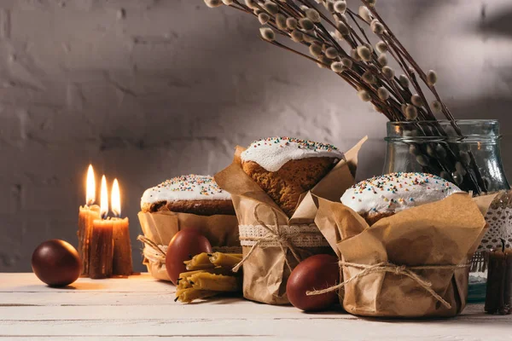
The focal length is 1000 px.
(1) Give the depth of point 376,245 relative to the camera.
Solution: Approx. 1010 mm
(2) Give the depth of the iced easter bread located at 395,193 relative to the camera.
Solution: Approx. 1036 mm
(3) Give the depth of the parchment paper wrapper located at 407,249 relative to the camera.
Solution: Approx. 1014 mm
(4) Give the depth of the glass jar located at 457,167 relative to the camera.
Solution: Approx. 1135 mm
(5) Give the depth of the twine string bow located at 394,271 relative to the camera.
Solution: Approx. 1007 mm
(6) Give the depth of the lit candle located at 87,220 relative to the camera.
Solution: Approx. 1389 mm
